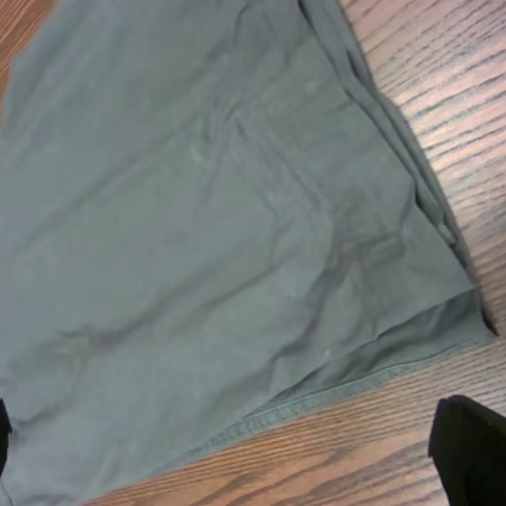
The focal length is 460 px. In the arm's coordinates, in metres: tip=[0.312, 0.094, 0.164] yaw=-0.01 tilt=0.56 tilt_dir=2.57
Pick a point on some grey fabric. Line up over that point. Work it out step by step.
Grey fabric: pixel (205, 273)
Where the gripper would land: (372, 276)
Gap right in the picture ≈ -0.105 m
Gap up in the picture ≈ -0.009 m
Picture right, in the arm's axes = (cos(yaw), sin(yaw)) = (cos(-0.01), sin(-0.01)) = (1.000, -0.010)
Picture up, in the arm's axes = (-sin(yaw), cos(yaw)) = (0.010, 1.000)
Move = gap right * picture right + gap up * picture up = -0.105 * (1.000, -0.010) + (-0.009) * (0.010, 1.000) = (-0.105, -0.008) m
Goal = tip + move = (0.312, 0.094) + (-0.105, -0.008) = (0.207, 0.086) m
Length of the move = sqrt((-0.105)^2 + (-0.008)^2) = 0.105 m
Already lined up (within 0.02 m)? 0.105 >= 0.02, so no
